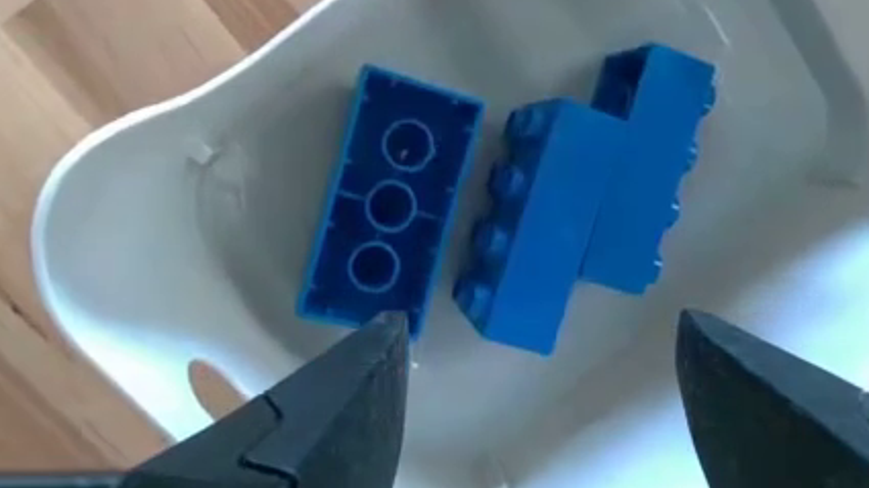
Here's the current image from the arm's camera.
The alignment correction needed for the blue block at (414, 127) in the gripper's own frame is 2.9 centimeters to the left and 2.0 centimeters up.
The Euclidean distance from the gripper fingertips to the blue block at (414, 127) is 7.7 centimeters.
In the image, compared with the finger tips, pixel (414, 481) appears lower.
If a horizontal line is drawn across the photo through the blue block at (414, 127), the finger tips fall below it.
